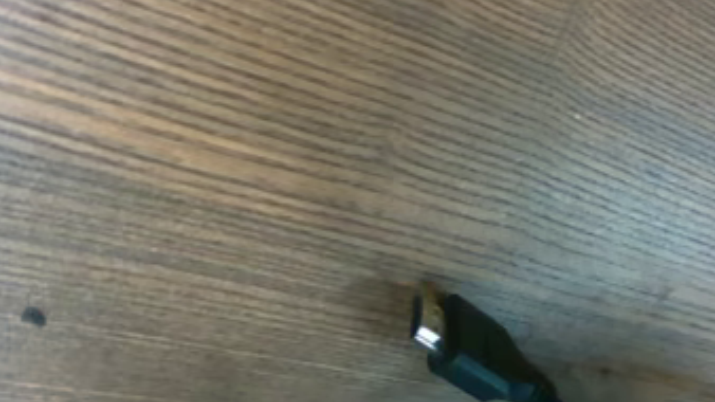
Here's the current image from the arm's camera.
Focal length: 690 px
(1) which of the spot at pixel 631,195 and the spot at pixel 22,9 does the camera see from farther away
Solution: spot at pixel 631,195
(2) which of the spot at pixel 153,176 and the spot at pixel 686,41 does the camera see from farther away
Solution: spot at pixel 686,41
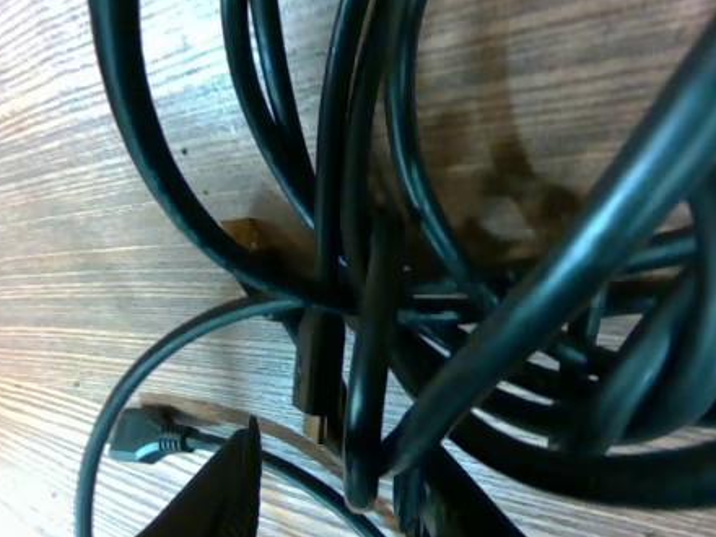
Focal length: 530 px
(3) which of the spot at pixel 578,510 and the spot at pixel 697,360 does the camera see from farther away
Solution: spot at pixel 578,510
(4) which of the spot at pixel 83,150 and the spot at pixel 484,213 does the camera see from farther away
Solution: spot at pixel 83,150
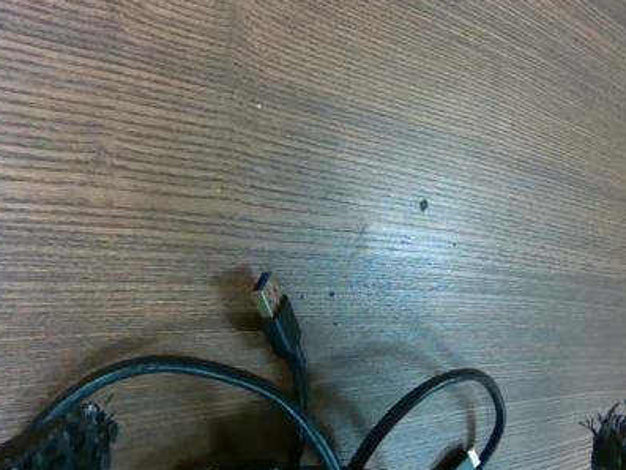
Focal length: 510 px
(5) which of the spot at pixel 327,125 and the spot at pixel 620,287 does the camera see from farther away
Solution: spot at pixel 620,287
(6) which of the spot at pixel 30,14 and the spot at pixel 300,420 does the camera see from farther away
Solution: spot at pixel 300,420
